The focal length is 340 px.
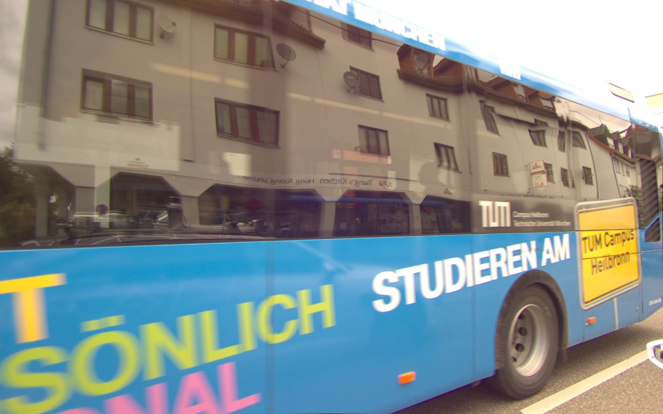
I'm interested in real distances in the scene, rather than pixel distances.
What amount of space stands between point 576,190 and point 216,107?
4.42m

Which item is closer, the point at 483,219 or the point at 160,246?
the point at 483,219

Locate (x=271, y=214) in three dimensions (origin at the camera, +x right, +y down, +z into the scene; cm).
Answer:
(-63, 4, 342)

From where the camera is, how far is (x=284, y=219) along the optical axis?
2.58 m

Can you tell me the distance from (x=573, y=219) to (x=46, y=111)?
405 centimetres

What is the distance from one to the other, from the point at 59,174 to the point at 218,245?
2795 mm

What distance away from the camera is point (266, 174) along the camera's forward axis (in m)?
4.19

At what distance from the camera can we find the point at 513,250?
2.82 meters

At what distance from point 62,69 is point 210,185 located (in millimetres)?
738

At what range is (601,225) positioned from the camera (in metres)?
3.56

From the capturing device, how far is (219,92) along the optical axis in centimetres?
247

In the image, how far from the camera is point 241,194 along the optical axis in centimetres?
413

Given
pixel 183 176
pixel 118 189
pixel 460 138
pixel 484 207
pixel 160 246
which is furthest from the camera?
pixel 460 138

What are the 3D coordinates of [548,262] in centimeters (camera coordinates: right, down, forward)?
(196, 46, 310)

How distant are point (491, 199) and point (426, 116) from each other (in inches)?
41.5

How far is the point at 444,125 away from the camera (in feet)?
16.6

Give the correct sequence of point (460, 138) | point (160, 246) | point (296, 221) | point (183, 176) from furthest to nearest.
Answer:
point (460, 138) > point (160, 246) > point (296, 221) > point (183, 176)

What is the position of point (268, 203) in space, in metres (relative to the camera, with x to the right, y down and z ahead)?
(-0.65, -0.06, 3.40)

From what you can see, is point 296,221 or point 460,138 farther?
point 460,138

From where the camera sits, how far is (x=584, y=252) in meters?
3.44

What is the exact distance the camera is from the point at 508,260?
109 inches

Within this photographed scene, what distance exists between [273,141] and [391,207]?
6.22 ft

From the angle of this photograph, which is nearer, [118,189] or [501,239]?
[118,189]
